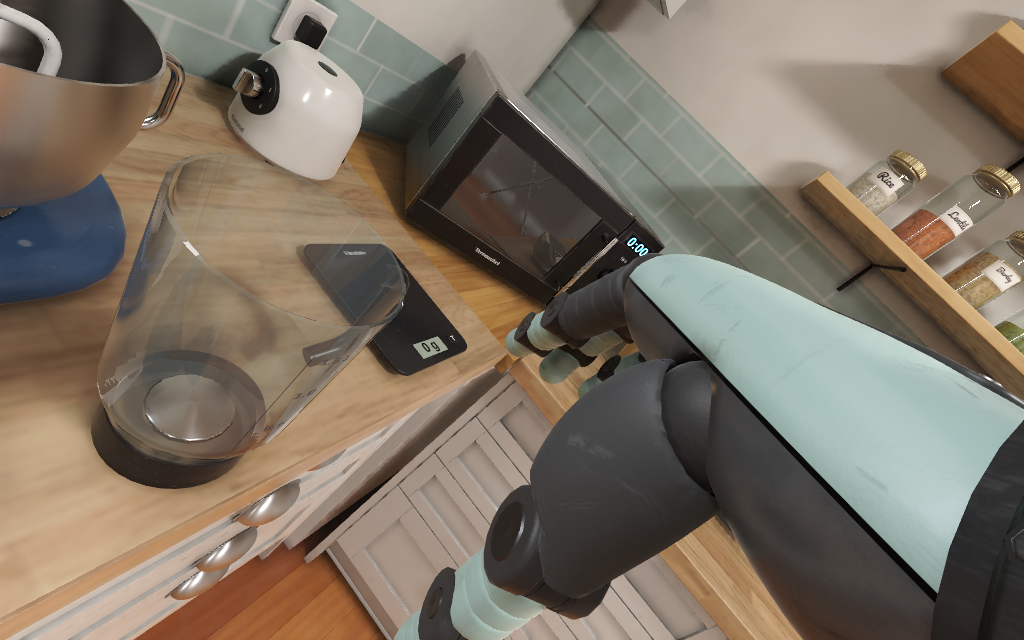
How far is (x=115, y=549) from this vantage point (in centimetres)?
27.8

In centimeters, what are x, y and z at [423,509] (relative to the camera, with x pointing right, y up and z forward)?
(-20.1, -42.9, 102.3)

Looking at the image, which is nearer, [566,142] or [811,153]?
[566,142]

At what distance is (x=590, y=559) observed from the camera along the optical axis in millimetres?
81

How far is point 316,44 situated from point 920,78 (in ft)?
4.143

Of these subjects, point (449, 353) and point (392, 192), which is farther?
point (392, 192)

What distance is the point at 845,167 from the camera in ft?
3.557

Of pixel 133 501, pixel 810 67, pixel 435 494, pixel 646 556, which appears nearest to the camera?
pixel 646 556

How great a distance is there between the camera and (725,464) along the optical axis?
62mm

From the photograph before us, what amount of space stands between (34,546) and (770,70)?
145.4 centimetres

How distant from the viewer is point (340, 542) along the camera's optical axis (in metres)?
1.153

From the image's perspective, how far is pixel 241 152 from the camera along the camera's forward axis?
649mm

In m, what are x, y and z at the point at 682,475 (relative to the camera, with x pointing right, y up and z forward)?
(0.027, -0.024, 0.071)

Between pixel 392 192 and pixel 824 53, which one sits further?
pixel 824 53

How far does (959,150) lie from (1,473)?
5.100 feet

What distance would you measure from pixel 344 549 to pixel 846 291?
55.80 inches

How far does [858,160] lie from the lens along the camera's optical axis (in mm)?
1072

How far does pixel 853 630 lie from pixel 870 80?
1399 mm

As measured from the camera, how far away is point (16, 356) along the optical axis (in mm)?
309

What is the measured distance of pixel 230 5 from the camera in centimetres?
65.3

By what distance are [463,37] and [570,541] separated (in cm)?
115.4

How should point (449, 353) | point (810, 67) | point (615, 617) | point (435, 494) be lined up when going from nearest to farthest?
point (449, 353) → point (615, 617) → point (435, 494) → point (810, 67)

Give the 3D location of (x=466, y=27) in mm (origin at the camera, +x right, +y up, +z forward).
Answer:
(-100, 644, 994)
